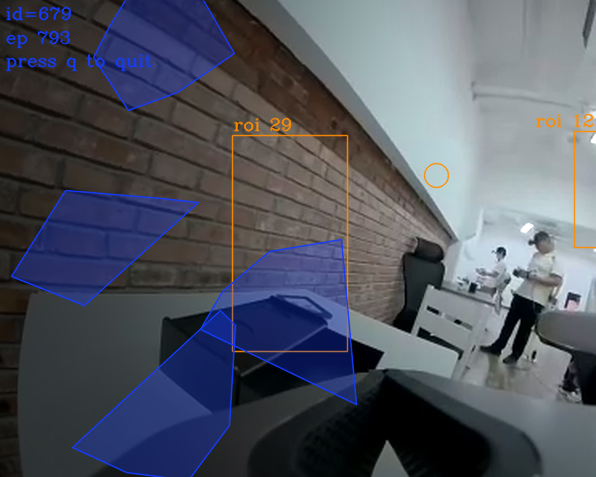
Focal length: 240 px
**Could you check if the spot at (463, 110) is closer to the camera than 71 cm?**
no

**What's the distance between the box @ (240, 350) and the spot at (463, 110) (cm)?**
approximately 233 cm

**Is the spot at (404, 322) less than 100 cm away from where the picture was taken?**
no

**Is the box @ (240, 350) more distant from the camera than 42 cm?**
no

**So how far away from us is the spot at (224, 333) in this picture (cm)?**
approximately 33 cm

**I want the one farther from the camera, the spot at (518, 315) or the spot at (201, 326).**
the spot at (518, 315)

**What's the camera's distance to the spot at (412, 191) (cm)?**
approximately 151 cm

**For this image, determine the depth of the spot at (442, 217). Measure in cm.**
approximately 192 cm

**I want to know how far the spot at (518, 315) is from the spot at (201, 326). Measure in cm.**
approximately 344 cm

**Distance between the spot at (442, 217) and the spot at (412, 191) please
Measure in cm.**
approximately 67 cm

